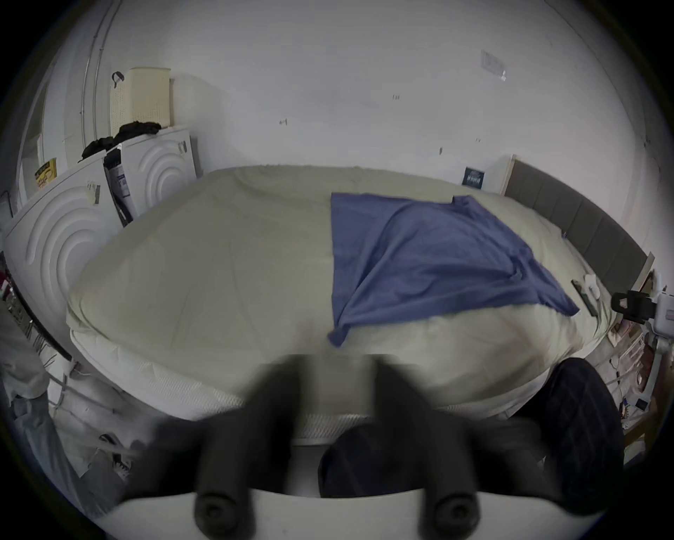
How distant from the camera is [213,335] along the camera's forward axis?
0.750 ft

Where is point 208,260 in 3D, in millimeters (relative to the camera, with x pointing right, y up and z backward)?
(-255, 21, -344)

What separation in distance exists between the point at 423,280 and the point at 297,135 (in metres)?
1.123

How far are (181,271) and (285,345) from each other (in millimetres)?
271

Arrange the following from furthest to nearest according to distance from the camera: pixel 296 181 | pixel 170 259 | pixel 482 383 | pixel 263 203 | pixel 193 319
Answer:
pixel 296 181, pixel 263 203, pixel 170 259, pixel 193 319, pixel 482 383

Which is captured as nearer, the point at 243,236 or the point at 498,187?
the point at 243,236

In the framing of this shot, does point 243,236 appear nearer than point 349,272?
No

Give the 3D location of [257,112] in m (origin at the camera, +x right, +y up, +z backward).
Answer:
(-0.471, 0.941, -0.879)

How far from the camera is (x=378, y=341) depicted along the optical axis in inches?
9.51

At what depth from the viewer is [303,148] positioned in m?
1.043

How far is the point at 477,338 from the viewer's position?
0.793 feet

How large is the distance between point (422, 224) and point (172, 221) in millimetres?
728

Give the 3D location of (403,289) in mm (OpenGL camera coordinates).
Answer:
(104, -29, -299)

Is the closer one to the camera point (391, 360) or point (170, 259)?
point (391, 360)

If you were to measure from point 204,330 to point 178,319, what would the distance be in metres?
0.059

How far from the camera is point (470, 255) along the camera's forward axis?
0.394 meters

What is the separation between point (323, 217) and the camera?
48.4 centimetres

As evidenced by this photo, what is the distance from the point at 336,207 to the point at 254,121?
0.967 metres

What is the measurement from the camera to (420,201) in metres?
0.582

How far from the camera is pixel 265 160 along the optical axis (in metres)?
1.081

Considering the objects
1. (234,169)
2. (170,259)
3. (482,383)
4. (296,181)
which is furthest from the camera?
(234,169)

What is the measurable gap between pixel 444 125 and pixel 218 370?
148.3 cm

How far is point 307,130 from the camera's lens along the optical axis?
3.194 feet
